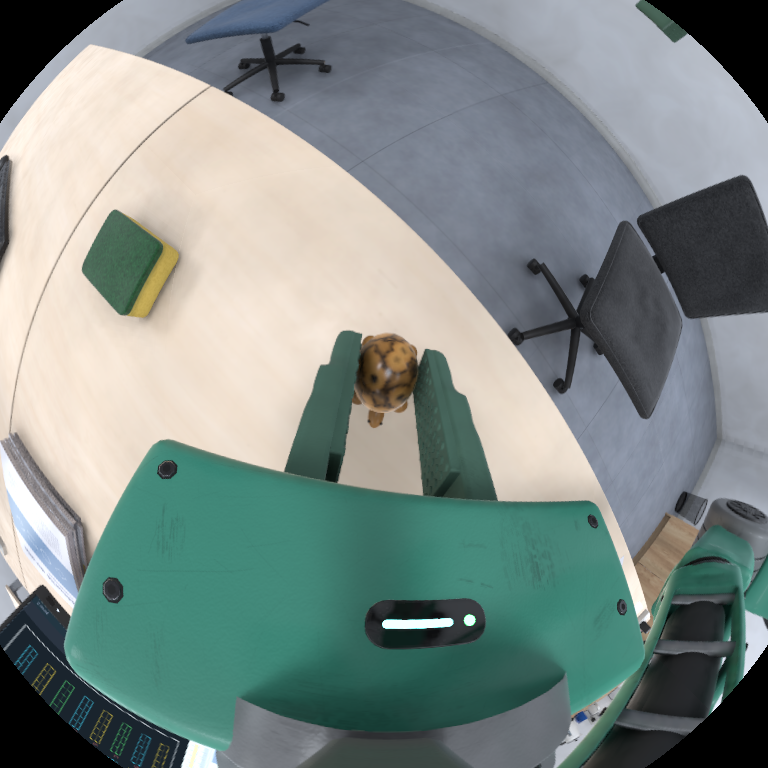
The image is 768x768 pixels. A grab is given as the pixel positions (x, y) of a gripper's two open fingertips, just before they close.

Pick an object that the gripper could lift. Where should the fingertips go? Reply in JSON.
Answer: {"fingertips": [[133, 323], [161, 226]]}

